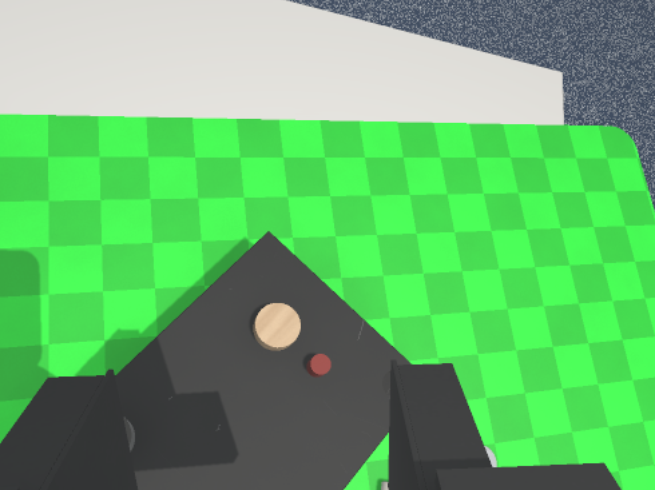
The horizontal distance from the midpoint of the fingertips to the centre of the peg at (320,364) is 6 cm.
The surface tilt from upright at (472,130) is 90 degrees.
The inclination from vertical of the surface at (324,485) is 90 degrees.
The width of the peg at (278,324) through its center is 2 cm.
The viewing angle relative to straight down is 24 degrees.
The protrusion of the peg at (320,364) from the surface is 1 cm.
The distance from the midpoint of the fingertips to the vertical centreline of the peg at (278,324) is 6 cm.
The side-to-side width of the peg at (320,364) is 1 cm.
